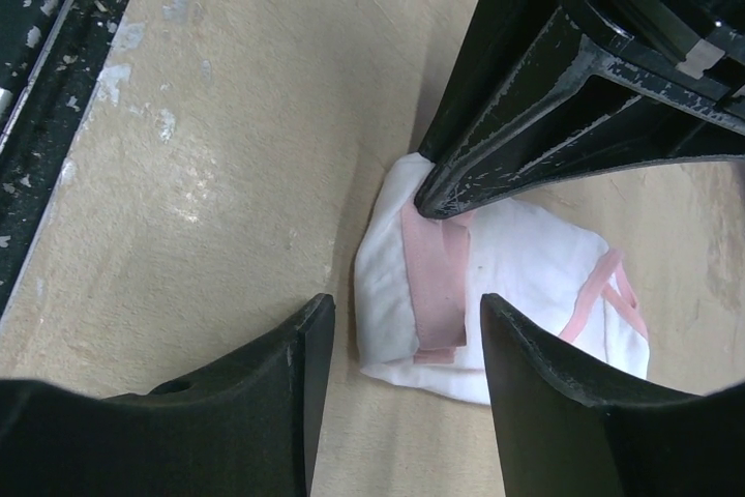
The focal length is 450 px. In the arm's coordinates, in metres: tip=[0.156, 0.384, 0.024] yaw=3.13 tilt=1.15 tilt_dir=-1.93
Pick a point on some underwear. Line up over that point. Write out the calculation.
Underwear: pixel (504, 281)
Spot straight below the gripper: (395, 302)
Gap right in the image ≈ 0.057 m
Gap up in the image ≈ 0.011 m
Image right, in the arm's axes = (cos(yaw), sin(yaw)) = (cos(3.13), sin(3.13)) = (-1.000, 0.012)
Image up, in the arm's axes = (-sin(yaw), cos(yaw)) = (-0.012, -1.000)
Move = gap right × image right + gap up × image up = 0.057 × (-1.000, 0.012) + 0.011 × (-0.012, -1.000) = (-0.057, -0.010) m
Target = tip + move = (0.156, 0.384) + (-0.057, -0.010) = (0.099, 0.374) m
Distance to move = √((-0.057)² + (-0.010)²) = 0.058 m
Lined up to begin with (within 0.02 m)? 0.058 ≥ 0.02, so no
